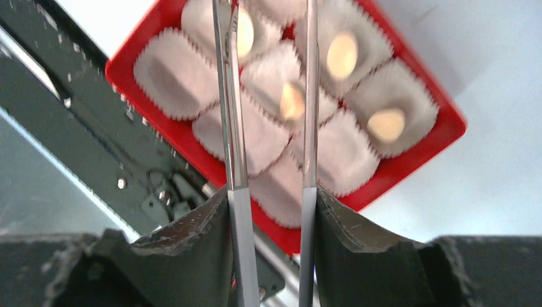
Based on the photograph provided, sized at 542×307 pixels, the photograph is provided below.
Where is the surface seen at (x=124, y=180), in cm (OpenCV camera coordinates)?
(-17.6, 3.1, 32.4)

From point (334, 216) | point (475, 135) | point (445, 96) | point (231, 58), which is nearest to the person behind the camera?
point (334, 216)

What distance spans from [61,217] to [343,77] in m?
0.384

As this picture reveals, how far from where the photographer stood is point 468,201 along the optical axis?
306mm

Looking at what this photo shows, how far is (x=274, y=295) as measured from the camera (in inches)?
14.02

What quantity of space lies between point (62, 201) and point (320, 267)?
0.369 meters

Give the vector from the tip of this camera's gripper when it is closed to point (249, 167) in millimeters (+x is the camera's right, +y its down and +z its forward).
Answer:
(-25, -3, 146)

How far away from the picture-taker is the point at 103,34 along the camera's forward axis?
28.2cm

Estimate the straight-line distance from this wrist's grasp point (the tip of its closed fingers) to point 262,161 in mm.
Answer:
145

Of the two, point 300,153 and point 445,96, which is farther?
point 300,153

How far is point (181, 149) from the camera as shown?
0.814 ft

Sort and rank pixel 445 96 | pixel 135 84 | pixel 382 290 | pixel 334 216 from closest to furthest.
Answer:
pixel 382 290, pixel 334 216, pixel 445 96, pixel 135 84

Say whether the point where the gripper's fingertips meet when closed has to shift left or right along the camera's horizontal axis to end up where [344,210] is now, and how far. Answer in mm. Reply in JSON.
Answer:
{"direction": "right", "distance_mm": 27}

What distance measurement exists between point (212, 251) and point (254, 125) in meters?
0.204

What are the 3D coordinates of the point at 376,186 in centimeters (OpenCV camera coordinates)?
(9.9, 3.1, 26.5)

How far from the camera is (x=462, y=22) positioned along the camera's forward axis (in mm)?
254

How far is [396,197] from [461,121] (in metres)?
0.118

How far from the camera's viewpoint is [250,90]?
273 millimetres

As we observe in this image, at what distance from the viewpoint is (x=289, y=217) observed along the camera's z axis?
31.3 cm

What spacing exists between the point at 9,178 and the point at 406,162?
0.459m

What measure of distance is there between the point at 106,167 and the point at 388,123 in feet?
1.040

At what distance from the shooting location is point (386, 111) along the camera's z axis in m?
0.266

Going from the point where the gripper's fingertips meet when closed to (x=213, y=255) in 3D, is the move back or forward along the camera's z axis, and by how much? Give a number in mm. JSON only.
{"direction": "back", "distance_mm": 58}

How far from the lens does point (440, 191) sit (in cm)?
30.5

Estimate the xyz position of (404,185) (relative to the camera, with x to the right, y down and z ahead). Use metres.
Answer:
(0.146, 0.036, 0.307)

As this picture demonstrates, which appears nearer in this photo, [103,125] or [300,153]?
[300,153]

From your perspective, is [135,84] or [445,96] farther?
[135,84]
